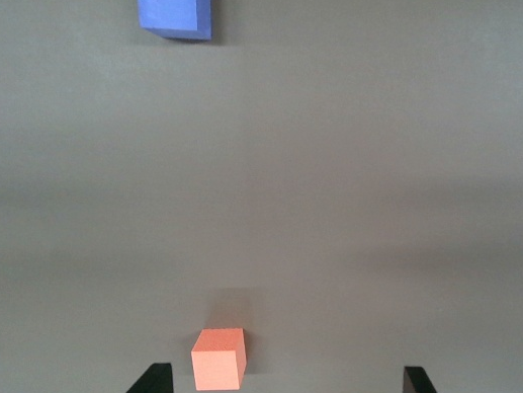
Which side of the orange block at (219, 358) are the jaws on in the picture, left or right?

right

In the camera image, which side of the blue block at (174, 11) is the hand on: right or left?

right

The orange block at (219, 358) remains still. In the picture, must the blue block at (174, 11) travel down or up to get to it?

down

